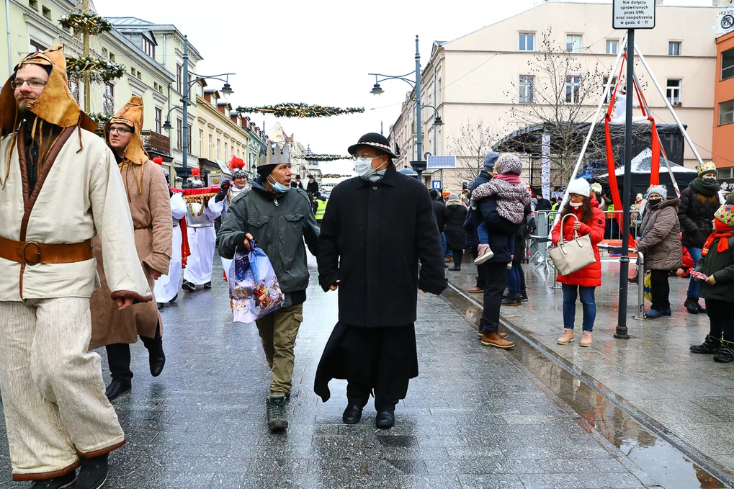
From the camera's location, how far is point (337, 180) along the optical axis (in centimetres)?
7155

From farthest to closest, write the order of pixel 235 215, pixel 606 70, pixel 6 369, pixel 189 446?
pixel 606 70, pixel 235 215, pixel 189 446, pixel 6 369

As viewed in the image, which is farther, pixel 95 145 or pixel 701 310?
pixel 701 310

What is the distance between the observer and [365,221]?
4.02m

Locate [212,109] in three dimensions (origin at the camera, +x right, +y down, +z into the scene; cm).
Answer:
(-1177, -1034, 4582)

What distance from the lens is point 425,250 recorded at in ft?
13.3

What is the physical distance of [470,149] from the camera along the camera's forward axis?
112ft

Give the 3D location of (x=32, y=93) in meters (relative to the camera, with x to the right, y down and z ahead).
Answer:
(-1.68, -0.75, 3.00)

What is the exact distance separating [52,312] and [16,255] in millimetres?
343

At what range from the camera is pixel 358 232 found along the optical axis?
402 cm

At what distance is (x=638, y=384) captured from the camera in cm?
494

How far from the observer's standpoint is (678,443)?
12.2 feet

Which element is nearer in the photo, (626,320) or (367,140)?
(367,140)

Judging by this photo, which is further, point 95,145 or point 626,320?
point 626,320

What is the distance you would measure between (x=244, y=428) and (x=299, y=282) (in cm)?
105

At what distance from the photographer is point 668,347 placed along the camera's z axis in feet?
20.5

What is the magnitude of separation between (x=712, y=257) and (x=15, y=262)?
5.76 metres

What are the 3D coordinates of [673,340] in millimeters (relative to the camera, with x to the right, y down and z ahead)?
(3346, 1045, 6575)

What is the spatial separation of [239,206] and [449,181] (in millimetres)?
38046

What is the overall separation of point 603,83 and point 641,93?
15981mm

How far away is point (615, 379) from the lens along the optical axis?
510 cm

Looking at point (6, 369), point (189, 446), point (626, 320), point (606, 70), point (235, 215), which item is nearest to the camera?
point (6, 369)

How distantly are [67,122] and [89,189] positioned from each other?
36 centimetres
